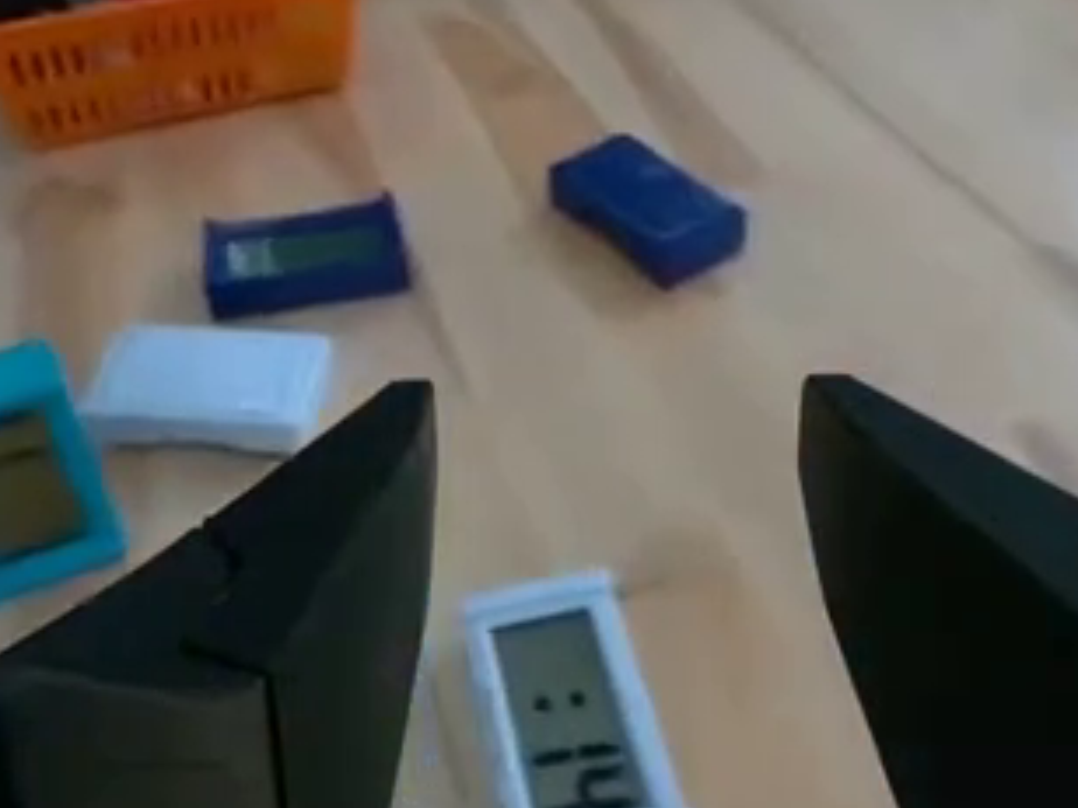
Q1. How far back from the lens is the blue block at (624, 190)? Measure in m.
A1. Estimated at 0.373 m.

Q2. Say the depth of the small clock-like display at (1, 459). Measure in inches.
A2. Depth: 9.9 in.

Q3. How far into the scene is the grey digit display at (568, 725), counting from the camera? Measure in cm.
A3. Looks like 24.6 cm.

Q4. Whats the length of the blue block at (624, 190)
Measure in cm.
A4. Best guess, 6.3 cm.

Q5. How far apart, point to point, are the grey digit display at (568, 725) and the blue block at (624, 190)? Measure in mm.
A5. Approximately 177 mm.

